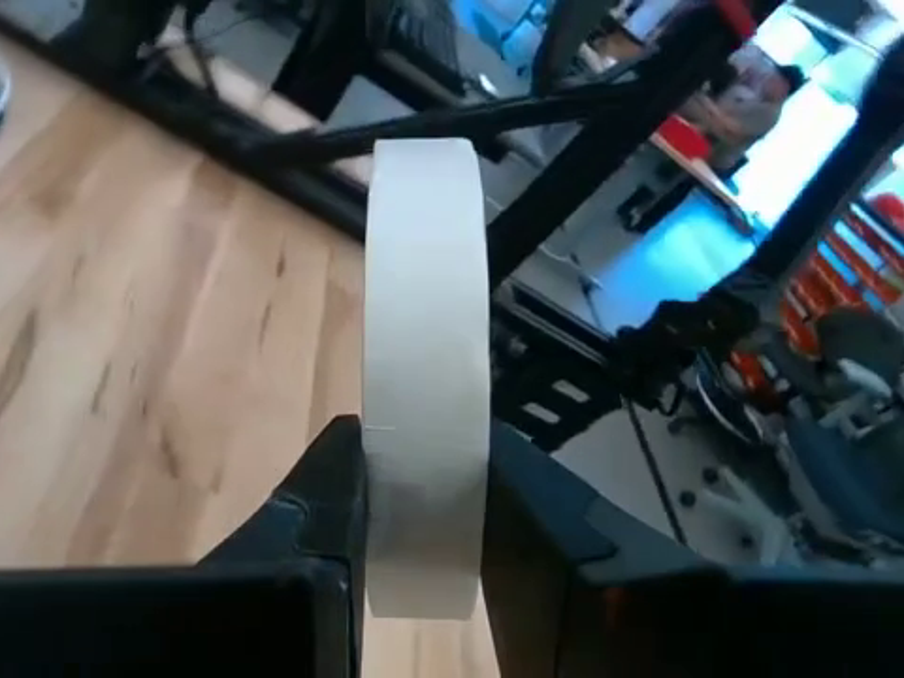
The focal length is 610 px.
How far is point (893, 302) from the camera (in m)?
2.751
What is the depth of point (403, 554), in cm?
9.0
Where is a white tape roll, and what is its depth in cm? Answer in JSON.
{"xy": [426, 398], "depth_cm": 8.7}
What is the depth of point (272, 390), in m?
0.379
